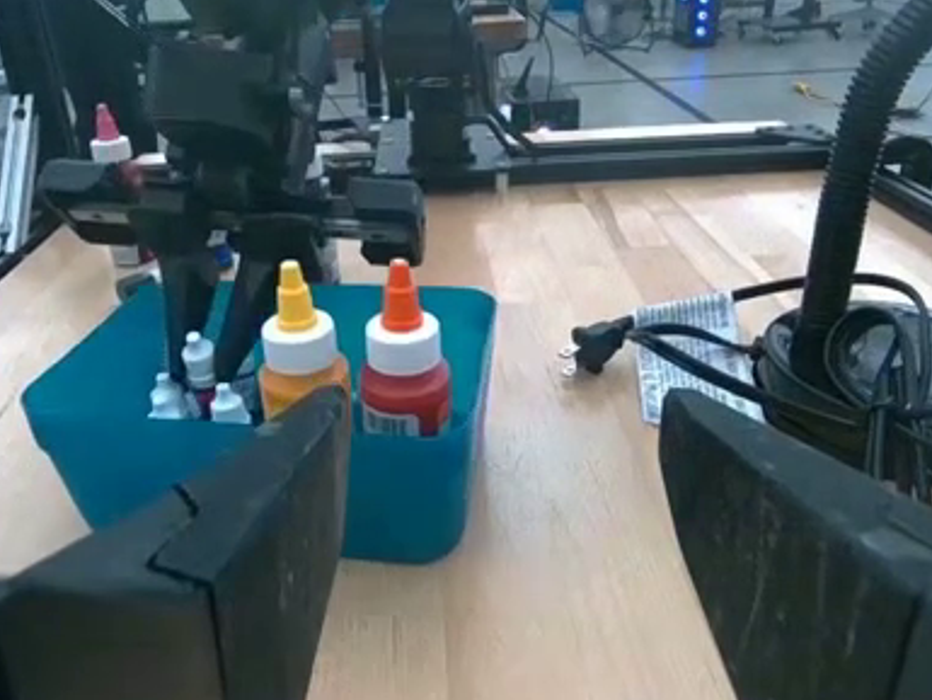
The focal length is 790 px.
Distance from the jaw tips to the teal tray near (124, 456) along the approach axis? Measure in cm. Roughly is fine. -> 17
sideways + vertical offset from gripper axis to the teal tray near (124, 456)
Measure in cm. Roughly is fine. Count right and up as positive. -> [-13, -10]
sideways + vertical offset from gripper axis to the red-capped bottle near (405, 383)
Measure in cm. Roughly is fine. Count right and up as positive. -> [-2, -6]
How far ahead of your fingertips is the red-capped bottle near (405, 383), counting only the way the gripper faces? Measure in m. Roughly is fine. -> 0.15
